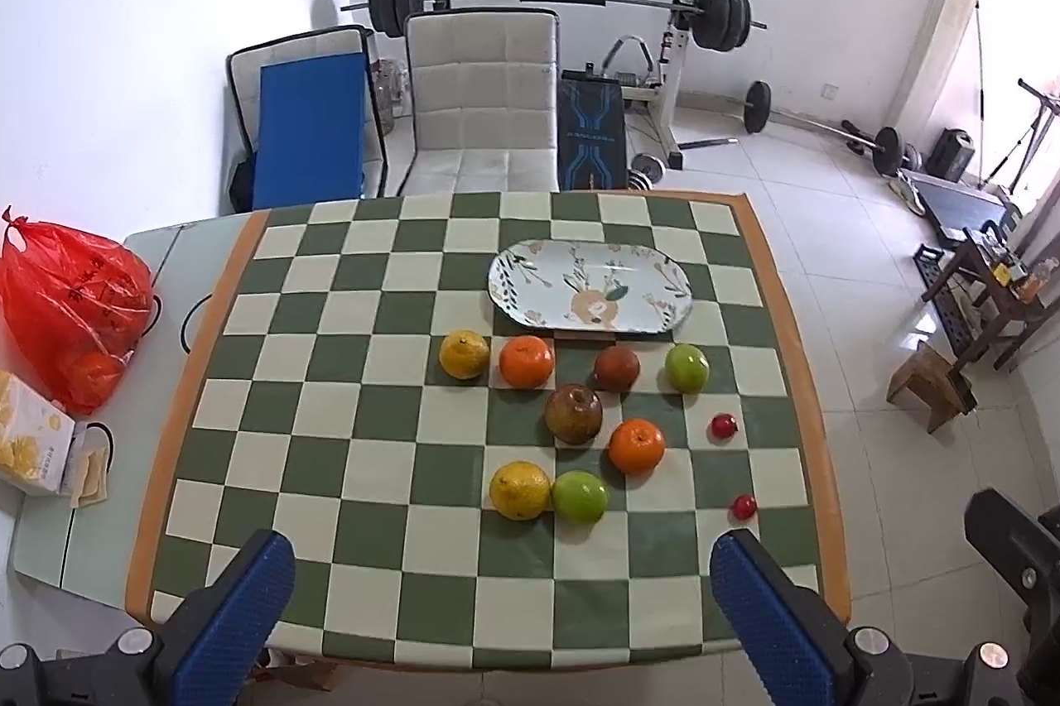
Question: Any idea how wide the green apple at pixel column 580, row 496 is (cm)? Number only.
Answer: 5.8

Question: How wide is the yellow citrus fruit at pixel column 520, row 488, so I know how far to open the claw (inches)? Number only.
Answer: 2.4

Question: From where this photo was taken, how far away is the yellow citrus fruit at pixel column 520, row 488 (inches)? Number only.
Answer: 19.6

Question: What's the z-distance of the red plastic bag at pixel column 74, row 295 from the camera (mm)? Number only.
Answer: 524

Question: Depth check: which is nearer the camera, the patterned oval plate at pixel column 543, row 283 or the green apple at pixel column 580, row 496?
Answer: green apple

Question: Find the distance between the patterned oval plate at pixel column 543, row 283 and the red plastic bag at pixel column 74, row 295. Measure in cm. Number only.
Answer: 68.1

